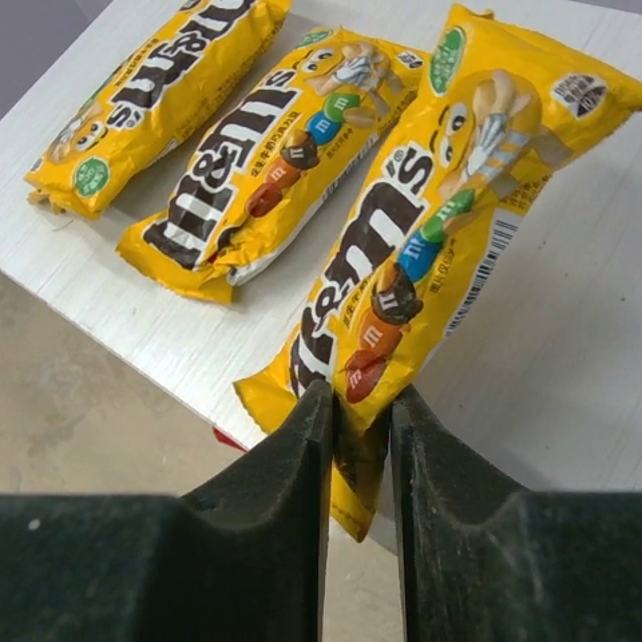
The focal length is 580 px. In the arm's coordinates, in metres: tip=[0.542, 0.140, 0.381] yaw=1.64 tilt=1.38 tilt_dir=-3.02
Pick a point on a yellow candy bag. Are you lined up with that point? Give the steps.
Yellow candy bag: pixel (167, 87)
Going straight down, the gripper lands at: (363, 389)
Offset right in the image ≈ -0.073 m
Offset up in the image ≈ 0.123 m
Image right, in the arm's axes = (cos(yaw), sin(yaw)) = (cos(1.64), sin(1.64)) = (-0.069, 0.998)
Image up, in the arm's axes = (-sin(yaw), cos(yaw)) = (-0.998, -0.069)
Move = offset right * image right + offset up * image up = -0.073 * (-0.069, 0.998) + 0.123 * (-0.998, -0.069) = (-0.118, -0.081) m
Goal = tip + move = (0.542, 0.140) + (-0.118, -0.081) = (0.424, 0.059) m
Length of the move = sqrt((-0.118)^2 + (-0.081)^2) = 0.143 m
Lined up (within 0.02 m)? 0.143 >= 0.02, so no
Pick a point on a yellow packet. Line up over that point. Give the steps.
Yellow packet: pixel (281, 147)
Going straight down, the gripper lands at: (363, 389)
Offset right in the image ≈ -0.024 m
Offset up in the image ≈ 0.082 m
Image right, in the arm's axes = (cos(yaw), sin(yaw)) = (cos(1.64), sin(1.64)) = (-0.069, 0.998)
Image up, in the arm's axes = (-sin(yaw), cos(yaw)) = (-0.998, -0.069)
Move = offset right * image right + offset up * image up = -0.024 * (-0.069, 0.998) + 0.082 * (-0.998, -0.069) = (-0.080, -0.030) m
Goal = tip + move = (0.542, 0.140) + (-0.080, -0.030) = (0.462, 0.110) m
Length of the move = sqrt((-0.080)^2 + (-0.030)^2) = 0.085 m
Lined up to begin with (within 0.02 m)? 0.085 >= 0.02, so no
